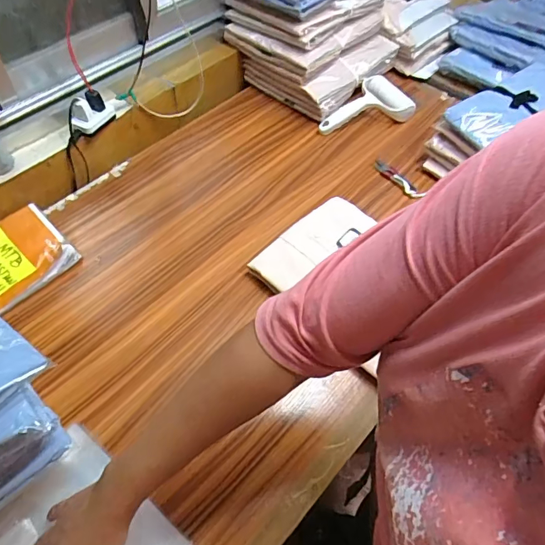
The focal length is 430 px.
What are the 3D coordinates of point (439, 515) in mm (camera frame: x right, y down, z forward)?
(98, 144, 261)

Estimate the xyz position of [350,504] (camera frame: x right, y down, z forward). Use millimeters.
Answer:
(229, 683, 1290)

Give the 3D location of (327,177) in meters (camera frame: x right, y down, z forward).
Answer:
(0.101, -0.177, 0.806)

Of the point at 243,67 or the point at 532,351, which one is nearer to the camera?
the point at 532,351

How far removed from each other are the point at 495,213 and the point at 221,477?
0.43 m

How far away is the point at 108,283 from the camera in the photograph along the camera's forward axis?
0.65 m

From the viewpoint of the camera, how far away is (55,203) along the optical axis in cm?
73.5

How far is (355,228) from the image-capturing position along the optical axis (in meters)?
0.69

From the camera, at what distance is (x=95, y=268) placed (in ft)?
2.17

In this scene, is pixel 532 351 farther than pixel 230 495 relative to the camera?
No

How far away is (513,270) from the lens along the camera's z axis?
0.748 ft

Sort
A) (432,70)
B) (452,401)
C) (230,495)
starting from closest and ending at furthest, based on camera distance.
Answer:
(452,401) → (230,495) → (432,70)

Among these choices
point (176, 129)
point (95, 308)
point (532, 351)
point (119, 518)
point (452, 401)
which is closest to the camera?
point (532, 351)

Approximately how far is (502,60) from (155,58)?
71.3 cm

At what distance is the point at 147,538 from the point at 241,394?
0.24 metres

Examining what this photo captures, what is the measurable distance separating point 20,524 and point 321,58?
0.86 metres

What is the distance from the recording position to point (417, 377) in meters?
0.29

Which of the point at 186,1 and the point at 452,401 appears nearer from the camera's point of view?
the point at 452,401

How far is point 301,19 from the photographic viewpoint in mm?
786

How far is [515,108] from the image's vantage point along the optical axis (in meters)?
0.75

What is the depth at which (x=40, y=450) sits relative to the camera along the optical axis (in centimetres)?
43.7

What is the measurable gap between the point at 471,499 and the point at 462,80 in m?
0.93

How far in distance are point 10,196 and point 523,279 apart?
2.394ft
